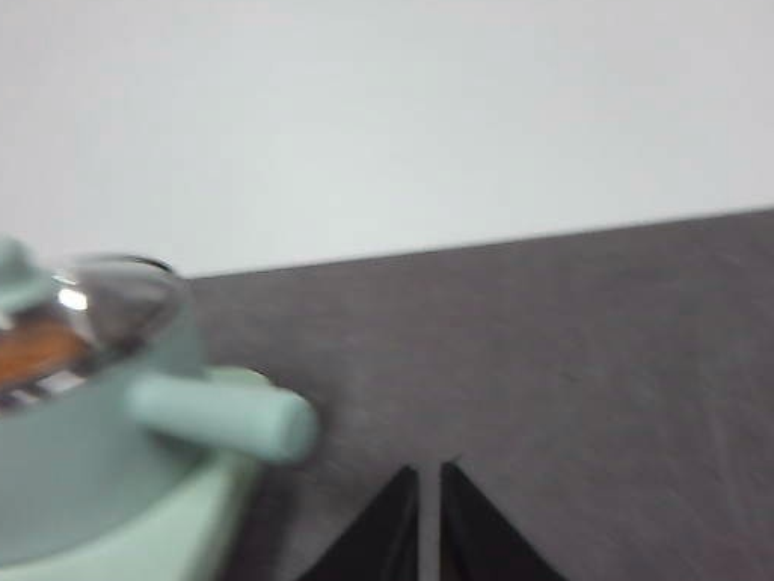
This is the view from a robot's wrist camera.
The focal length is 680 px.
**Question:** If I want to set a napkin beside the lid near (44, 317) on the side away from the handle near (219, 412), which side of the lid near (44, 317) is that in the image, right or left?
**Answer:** left

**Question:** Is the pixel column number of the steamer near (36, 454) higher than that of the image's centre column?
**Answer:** no

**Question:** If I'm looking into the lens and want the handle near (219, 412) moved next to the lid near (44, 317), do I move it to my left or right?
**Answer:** right

